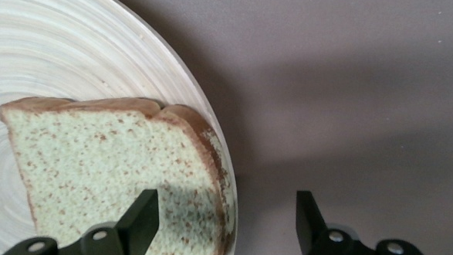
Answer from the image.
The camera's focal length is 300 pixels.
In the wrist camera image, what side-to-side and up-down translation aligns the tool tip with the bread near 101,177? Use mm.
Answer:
Left 74 millimetres, then up 11 millimetres.
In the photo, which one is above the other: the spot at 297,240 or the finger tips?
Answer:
The finger tips.
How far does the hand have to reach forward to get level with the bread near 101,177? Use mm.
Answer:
8 millimetres.
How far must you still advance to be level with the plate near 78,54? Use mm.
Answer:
25 millimetres.
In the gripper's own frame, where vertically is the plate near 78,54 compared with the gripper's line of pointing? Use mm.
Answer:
Up 81 millimetres.
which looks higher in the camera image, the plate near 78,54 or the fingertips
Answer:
The plate near 78,54.
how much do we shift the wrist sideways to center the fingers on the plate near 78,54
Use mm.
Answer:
Left 92 millimetres.
